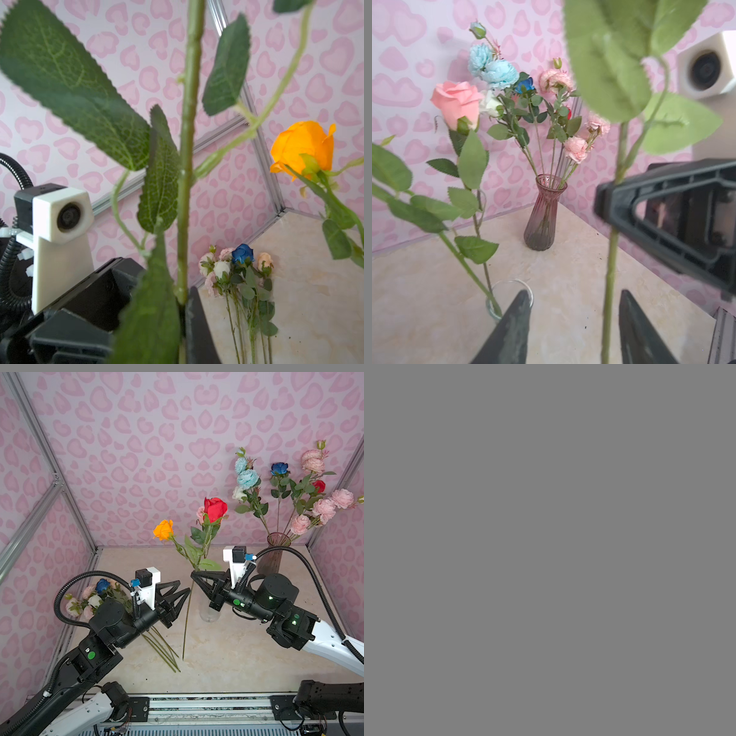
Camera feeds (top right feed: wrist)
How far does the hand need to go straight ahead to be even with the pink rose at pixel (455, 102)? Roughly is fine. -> That'd be 21 centimetres.
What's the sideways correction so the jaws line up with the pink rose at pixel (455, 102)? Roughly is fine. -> Close to 14 centimetres to the left.
